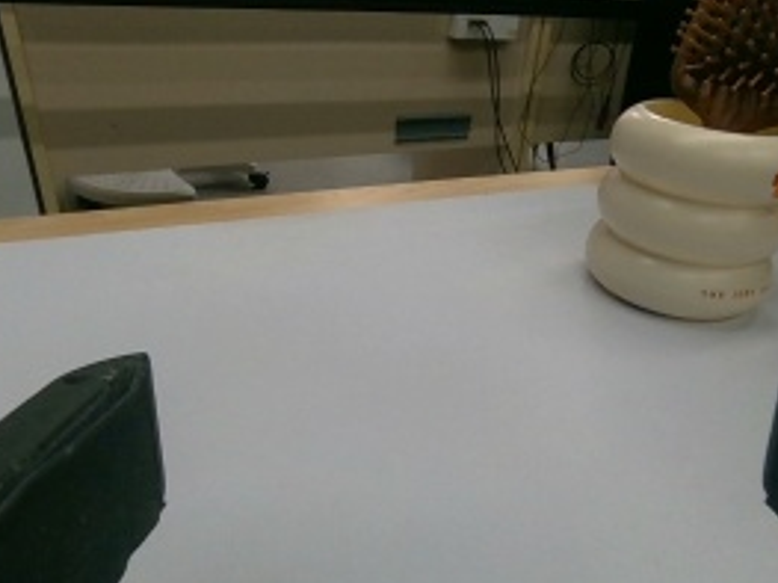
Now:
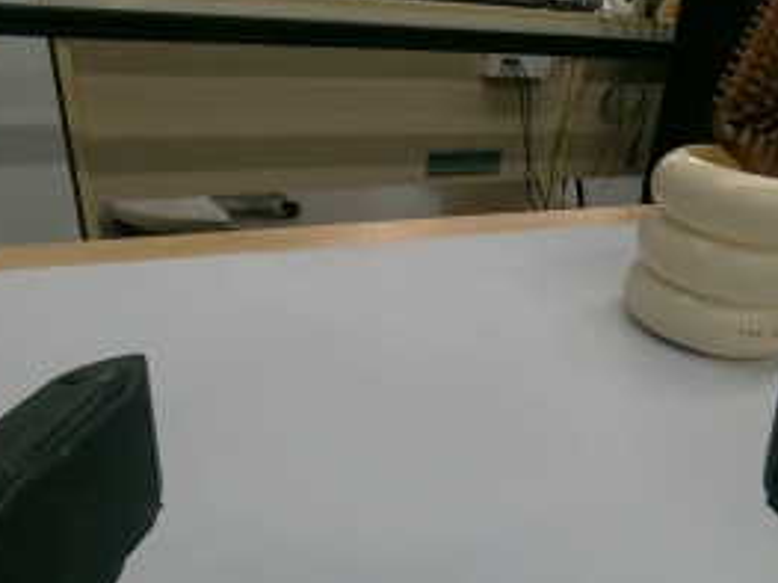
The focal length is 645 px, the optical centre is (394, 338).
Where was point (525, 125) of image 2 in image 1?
[493, 89]
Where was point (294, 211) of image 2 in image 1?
[263, 183]
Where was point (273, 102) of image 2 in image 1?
[234, 69]
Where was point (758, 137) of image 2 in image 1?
[719, 89]
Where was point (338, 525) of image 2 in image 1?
[283, 507]
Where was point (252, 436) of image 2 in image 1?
[195, 417]
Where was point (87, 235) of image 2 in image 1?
[45, 212]
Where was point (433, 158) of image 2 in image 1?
[402, 125]
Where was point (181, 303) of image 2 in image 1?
[125, 279]
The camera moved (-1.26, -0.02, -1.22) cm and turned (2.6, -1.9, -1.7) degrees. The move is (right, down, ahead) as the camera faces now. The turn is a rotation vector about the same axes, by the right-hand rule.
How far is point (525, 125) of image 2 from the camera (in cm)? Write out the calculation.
Same point in image 1: (493, 89)
Lens distortion: small
With the camera's turn undone = (493, 89) rotated by (-2.6, 1.9, 1.7) degrees = (520, 124)
Disparity in x = 520 - 525 = -5 px, too small to triangulate
Depth by eye: about 165.4 cm
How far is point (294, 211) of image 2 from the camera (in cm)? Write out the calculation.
Same point in image 1: (263, 183)
Lens distortion: small
With the camera's turn undone = (263, 183) rotated by (-2.6, 1.9, 1.7) degrees = (290, 211)
Disparity in x = 290 - 294 = -4 px, too small to triangulate
Depth by eye: about 216.9 cm
